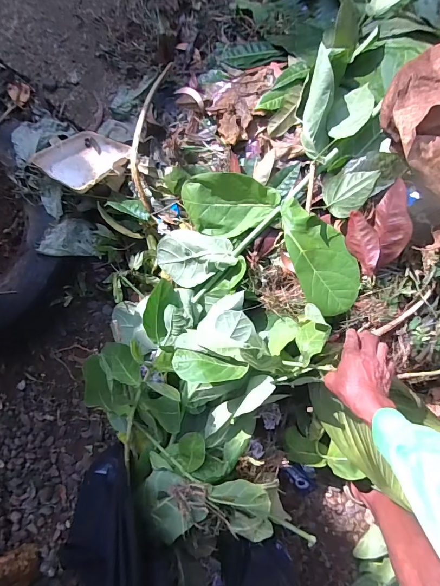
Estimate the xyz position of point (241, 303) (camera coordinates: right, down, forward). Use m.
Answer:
(0.039, 0.019, 0.641)

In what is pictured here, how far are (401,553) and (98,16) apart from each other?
4.279ft

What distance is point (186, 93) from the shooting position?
69.5cm

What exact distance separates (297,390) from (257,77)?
617 mm

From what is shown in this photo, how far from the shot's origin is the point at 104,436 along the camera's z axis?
91.8cm

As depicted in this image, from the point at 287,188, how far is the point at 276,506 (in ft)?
2.141

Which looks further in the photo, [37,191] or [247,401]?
[37,191]

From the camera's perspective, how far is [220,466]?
2.043 ft

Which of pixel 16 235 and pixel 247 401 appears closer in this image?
pixel 247 401

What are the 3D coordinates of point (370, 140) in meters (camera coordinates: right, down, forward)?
(0.250, -0.254, 0.579)

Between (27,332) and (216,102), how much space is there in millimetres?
707

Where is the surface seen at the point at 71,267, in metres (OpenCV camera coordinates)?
(-0.359, -0.061, 0.843)

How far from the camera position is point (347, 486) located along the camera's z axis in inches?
32.14

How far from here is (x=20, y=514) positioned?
982 millimetres

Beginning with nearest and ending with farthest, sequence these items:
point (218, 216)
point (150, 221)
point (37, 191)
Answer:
point (218, 216) < point (150, 221) < point (37, 191)

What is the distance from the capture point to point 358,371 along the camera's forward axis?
1.693 ft

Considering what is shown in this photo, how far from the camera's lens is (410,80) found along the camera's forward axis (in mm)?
495

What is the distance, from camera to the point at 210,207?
2.168 ft

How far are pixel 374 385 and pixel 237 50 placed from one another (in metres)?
0.690

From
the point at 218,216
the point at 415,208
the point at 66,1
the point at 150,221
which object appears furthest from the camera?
the point at 66,1

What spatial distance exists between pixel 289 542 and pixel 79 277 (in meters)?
0.848

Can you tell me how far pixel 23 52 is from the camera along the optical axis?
907 mm

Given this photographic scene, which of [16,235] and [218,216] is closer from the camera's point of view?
[218,216]
